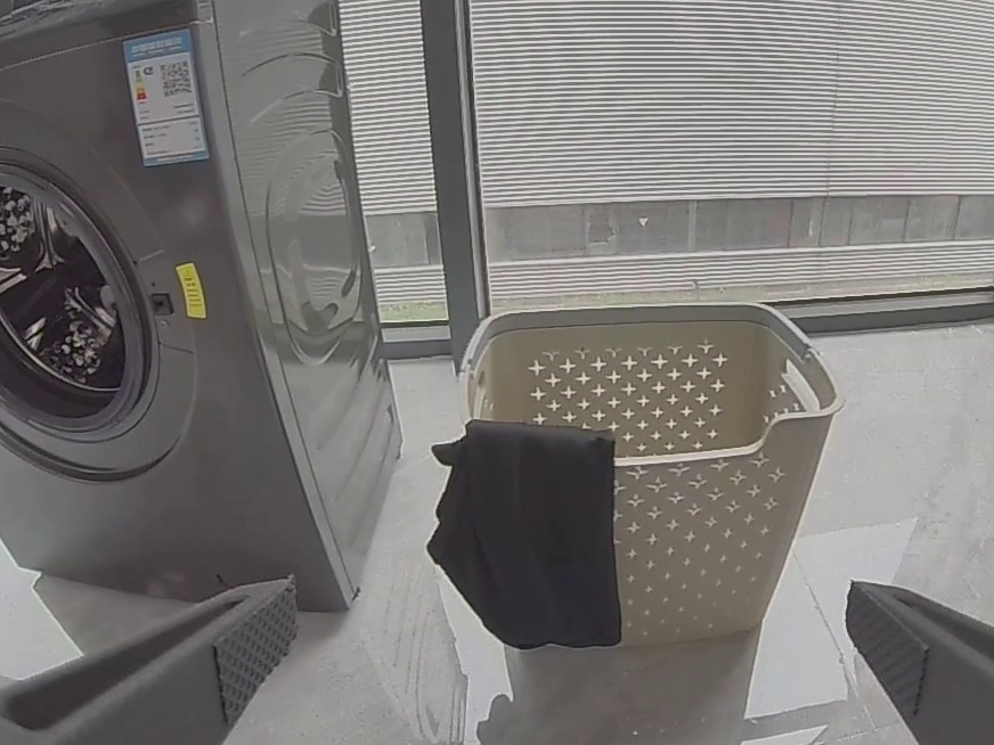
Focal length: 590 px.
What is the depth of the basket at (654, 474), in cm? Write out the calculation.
Physical size ≈ 41.7 cm
Edge pixels: (645, 306), (664, 642)
Size in the image = √((664 − 645)² + (642 − 306)²) = 337 px
Distance from the camera = focal length × physical size ÷ size in the image = 590 × 41.7 ÷ 337 = 73.0 cm
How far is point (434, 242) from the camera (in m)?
1.257
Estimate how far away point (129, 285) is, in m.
0.503
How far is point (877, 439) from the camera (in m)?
0.994
